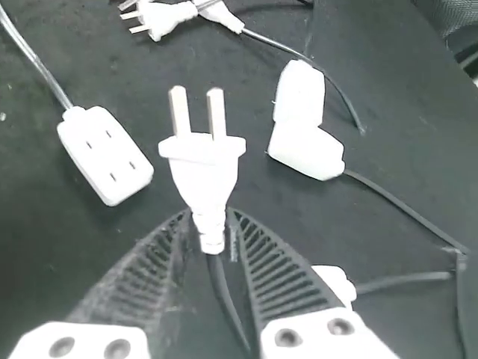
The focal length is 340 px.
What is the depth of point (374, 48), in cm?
32.3
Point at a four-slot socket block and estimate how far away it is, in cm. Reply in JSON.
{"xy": [104, 153], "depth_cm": 18.3}
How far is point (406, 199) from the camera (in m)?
0.281
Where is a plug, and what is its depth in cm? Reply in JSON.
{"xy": [202, 161], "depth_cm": 10.8}
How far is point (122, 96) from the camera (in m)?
0.218
